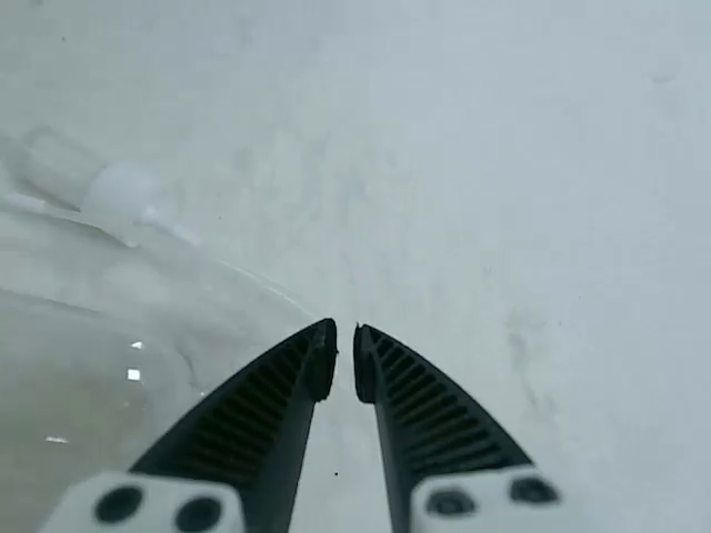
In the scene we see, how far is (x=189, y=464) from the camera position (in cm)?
8.4

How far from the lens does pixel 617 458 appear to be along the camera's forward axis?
203mm

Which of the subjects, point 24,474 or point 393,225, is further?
point 393,225

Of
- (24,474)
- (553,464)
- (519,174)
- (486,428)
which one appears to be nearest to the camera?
(486,428)

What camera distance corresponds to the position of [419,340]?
19.6 cm

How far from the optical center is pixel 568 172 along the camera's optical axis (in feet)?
0.91

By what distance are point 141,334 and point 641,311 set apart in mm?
224

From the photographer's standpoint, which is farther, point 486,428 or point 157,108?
point 157,108

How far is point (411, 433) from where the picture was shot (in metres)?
0.09

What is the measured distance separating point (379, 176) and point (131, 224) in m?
0.11

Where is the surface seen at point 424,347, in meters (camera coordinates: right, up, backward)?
(0.023, -0.031, -0.196)

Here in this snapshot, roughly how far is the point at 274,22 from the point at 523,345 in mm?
198

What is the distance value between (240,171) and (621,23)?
1.077 ft

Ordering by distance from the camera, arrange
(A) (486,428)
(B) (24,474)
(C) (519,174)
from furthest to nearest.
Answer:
1. (C) (519,174)
2. (B) (24,474)
3. (A) (486,428)

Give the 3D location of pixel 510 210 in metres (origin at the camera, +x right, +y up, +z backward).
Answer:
(0.072, 0.028, -0.249)

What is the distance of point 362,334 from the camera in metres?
0.14

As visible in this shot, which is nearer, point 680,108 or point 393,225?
point 393,225

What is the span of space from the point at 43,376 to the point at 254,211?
91 mm

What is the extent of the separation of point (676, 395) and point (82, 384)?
0.788ft

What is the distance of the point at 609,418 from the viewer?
211 millimetres

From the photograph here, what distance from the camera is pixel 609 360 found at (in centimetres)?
22.6

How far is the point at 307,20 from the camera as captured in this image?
264 millimetres

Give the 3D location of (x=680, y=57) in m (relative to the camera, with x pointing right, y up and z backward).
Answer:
(0.242, 0.161, -0.384)
